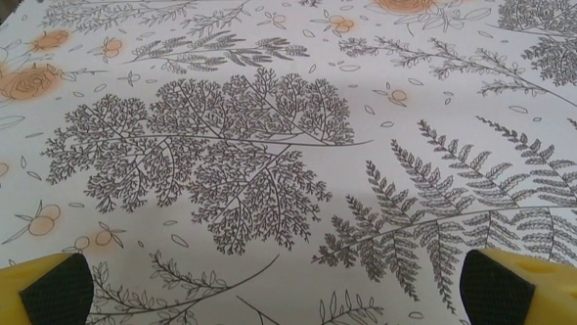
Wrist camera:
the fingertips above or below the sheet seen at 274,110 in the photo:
below
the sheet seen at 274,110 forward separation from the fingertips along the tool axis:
4.6 inches
